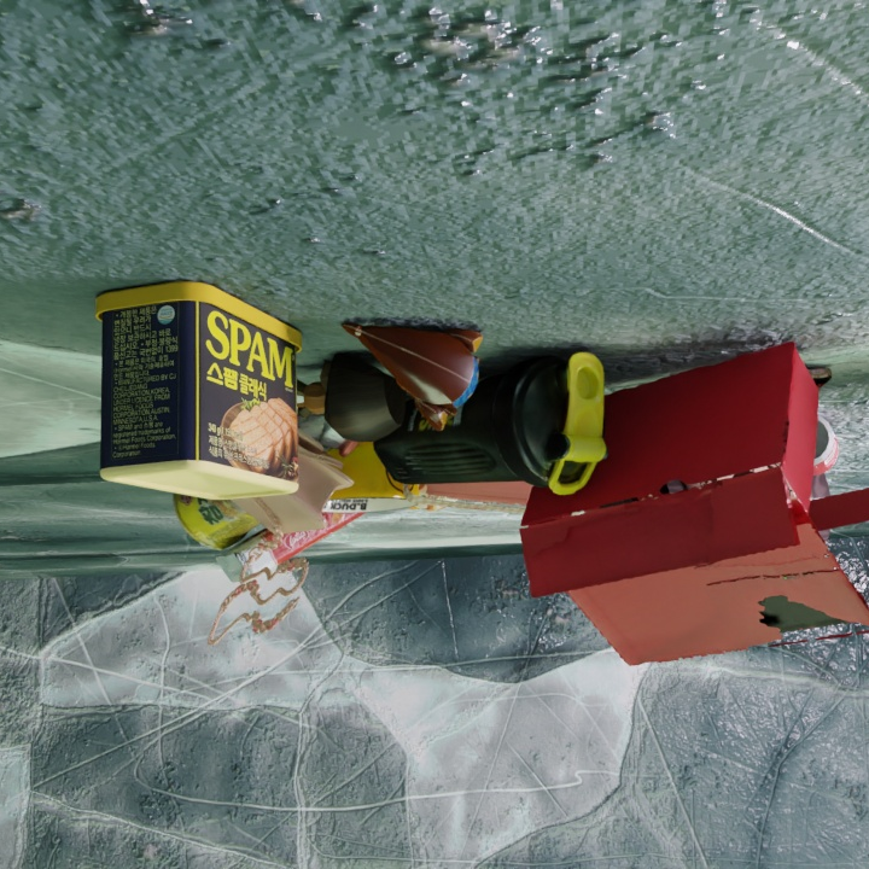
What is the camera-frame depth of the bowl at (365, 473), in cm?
111.7
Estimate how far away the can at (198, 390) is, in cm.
66.6
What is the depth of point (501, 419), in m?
0.810
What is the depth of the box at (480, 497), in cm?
108.0
